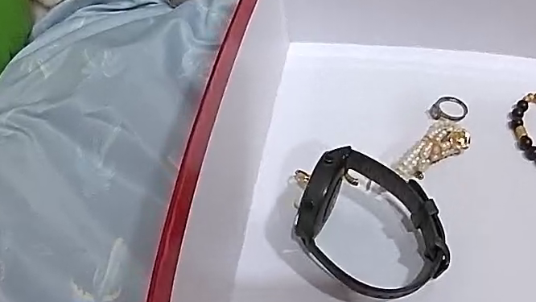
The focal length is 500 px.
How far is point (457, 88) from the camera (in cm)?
31.7
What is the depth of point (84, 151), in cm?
30.0
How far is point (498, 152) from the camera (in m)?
0.287
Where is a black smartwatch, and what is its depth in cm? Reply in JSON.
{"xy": [332, 166], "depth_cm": 23.4}
